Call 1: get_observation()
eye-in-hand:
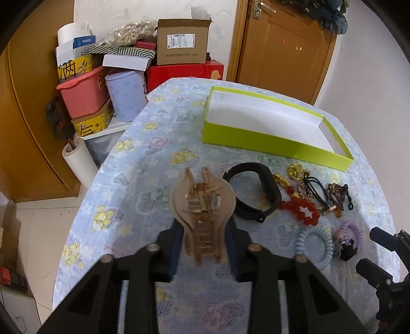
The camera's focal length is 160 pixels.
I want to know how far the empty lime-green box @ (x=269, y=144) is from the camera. 20.0 centimeters
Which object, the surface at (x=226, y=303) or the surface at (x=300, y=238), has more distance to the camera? the surface at (x=300, y=238)
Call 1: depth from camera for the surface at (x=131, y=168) 17.6 centimeters
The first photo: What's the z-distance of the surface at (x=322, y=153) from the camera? 19.1 centimeters
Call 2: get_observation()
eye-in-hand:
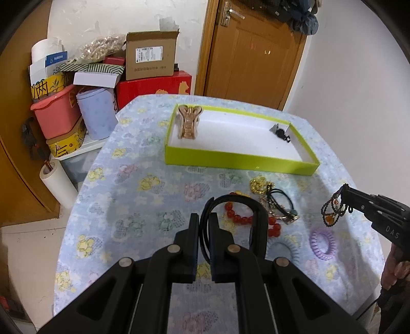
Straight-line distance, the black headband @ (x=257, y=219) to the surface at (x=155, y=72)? 80.0 centimeters
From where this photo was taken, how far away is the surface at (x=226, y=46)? 72.1 centimeters
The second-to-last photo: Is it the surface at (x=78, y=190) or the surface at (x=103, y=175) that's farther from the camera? the surface at (x=78, y=190)
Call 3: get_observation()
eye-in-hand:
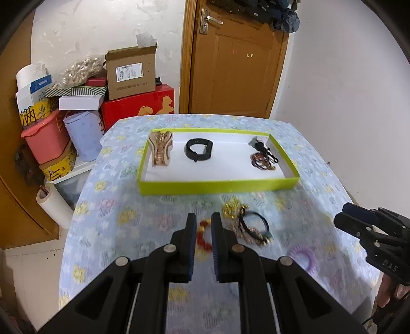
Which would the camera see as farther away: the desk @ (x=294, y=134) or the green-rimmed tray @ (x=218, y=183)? the desk
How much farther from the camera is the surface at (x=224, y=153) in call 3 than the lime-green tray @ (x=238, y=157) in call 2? 10.6 centimeters
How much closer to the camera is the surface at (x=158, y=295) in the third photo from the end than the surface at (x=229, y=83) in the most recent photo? 87.9 centimeters
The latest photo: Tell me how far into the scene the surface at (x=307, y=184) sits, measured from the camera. 28.6 centimeters
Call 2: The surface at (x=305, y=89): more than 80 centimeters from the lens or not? yes
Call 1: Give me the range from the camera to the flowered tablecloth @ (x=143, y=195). 15.5 centimeters
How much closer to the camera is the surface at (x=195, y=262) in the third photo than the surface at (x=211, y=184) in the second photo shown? 4.1 centimeters
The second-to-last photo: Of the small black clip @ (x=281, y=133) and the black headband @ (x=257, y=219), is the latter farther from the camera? no
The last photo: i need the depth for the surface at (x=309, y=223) 21.8 centimeters
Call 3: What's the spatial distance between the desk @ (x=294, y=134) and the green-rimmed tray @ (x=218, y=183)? 38.7 centimeters
